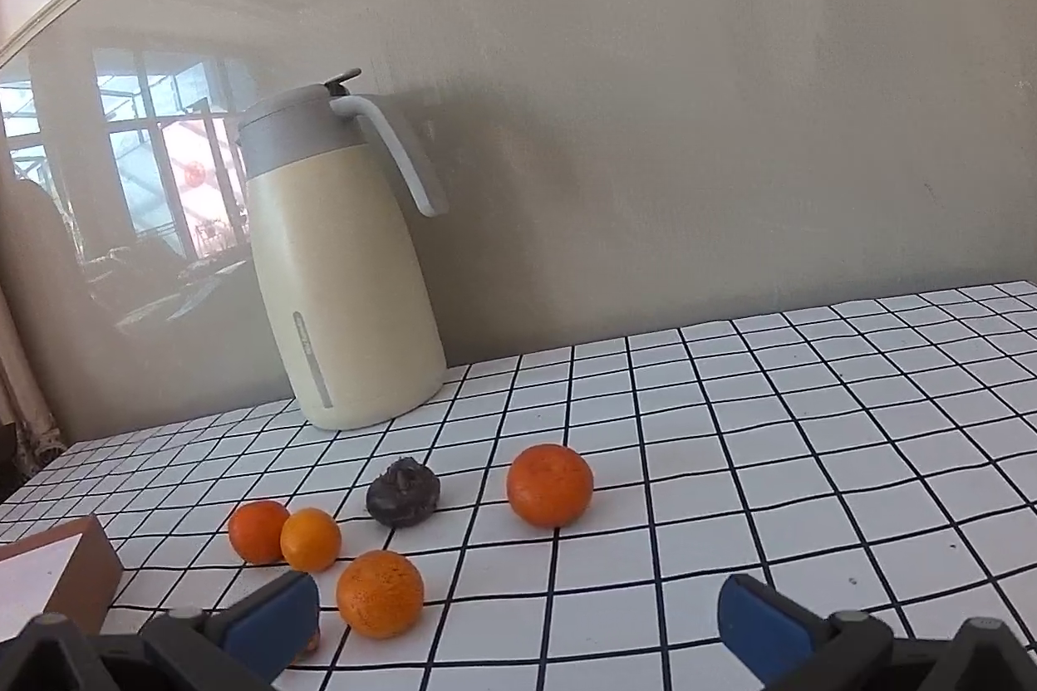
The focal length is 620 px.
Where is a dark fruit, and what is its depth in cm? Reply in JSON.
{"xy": [403, 496], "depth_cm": 33.8}
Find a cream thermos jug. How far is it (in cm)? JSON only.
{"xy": [334, 256], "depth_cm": 43.8}
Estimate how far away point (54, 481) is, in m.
0.57
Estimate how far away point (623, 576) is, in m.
0.27
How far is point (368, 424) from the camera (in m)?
0.49
